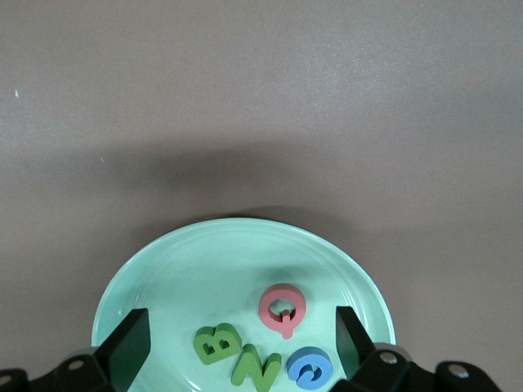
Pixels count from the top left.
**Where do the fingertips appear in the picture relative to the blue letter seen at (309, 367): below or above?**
above

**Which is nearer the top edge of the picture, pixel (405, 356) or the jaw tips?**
the jaw tips

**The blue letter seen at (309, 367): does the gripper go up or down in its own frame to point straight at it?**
down

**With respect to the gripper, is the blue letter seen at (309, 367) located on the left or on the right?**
right

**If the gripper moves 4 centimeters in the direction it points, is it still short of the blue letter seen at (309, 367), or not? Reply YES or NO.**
YES

